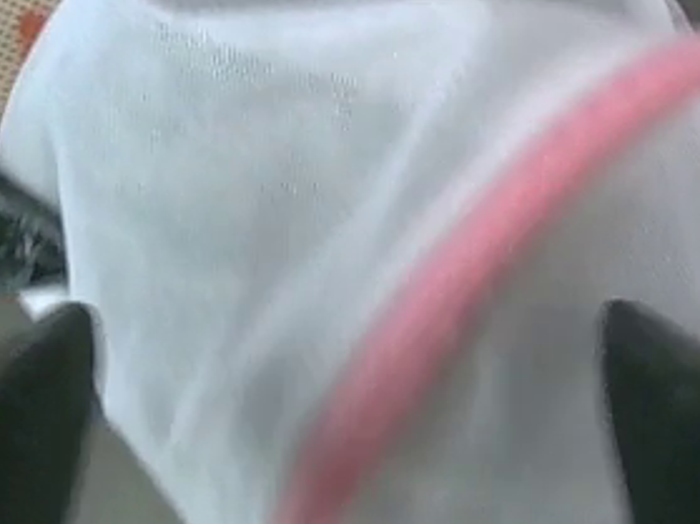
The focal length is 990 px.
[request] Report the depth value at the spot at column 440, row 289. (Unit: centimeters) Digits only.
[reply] 14.8
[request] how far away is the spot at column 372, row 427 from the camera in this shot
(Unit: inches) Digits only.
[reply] 6.1
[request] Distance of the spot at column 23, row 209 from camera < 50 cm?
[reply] yes
